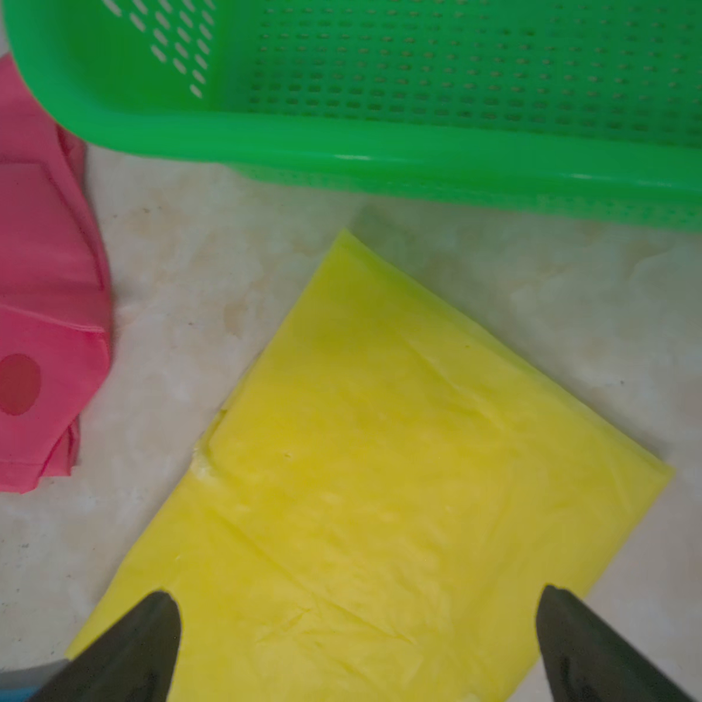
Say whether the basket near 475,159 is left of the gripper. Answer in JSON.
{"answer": false}
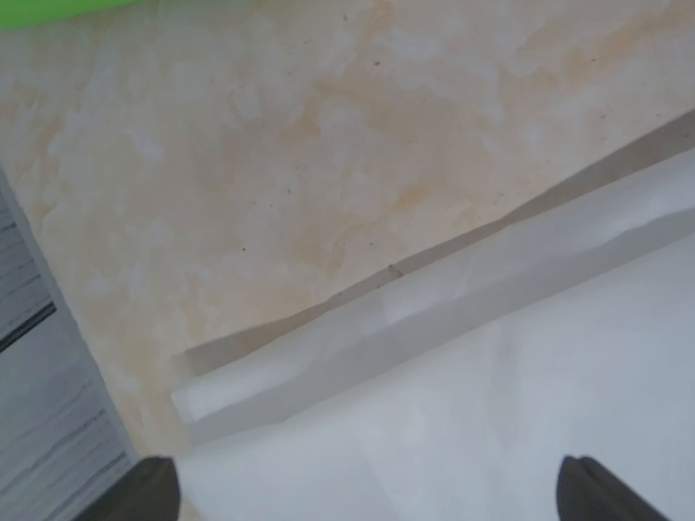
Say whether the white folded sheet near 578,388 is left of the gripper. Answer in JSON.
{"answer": false}
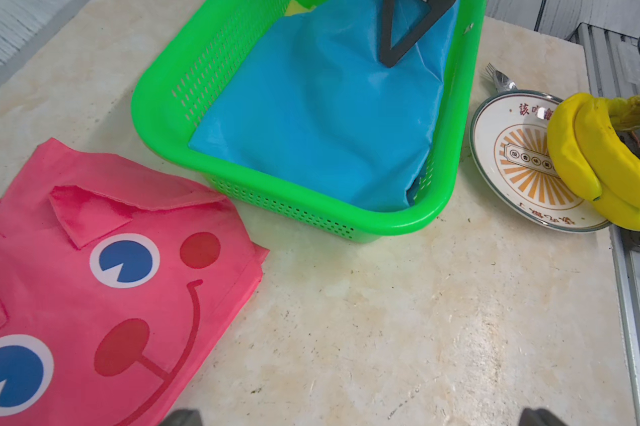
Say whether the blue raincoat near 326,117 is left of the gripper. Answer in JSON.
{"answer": true}
